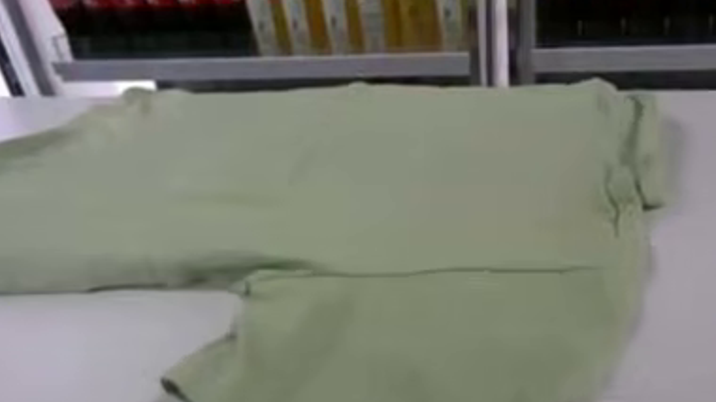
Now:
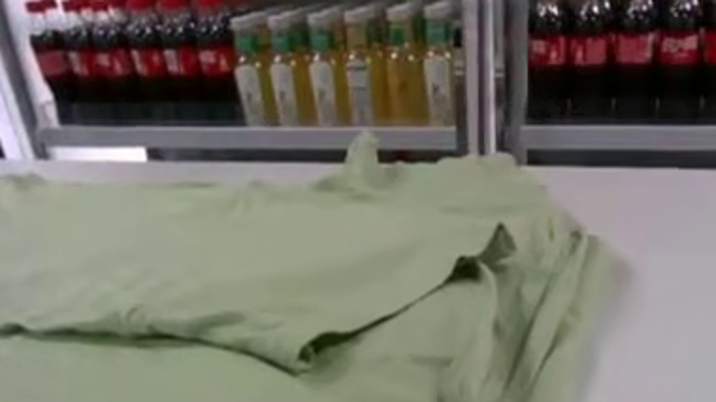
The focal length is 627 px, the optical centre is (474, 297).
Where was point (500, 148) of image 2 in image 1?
[511, 72]
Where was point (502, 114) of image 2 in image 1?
[513, 37]
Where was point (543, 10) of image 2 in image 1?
out of view
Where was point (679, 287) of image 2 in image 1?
[694, 197]
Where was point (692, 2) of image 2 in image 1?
out of view
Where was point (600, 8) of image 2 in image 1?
out of view
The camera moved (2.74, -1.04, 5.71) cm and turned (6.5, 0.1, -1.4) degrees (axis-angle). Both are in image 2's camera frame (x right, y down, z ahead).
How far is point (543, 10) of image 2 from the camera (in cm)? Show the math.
In image 1: out of view, so can't triangulate
Depth ~ 100.4 cm
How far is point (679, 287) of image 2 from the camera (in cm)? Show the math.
In image 1: (694, 197)
Lens distortion: small
Corrected for the turn = (694, 197) rotated by (-6.5, -0.1, 1.4) degrees = (692, 274)
Shift in x = 692 - 679 = 13 px
Pixels from centre = 692 - 474 = 218 px
Depth = (focal length * move right - pixels from centre * move ahead) / shift = (627 * 2.74 - 218 * 5.71) / 13 = (1717.98 - 1244.78) / 13 = 473.2 / 13 = 36.4 cm
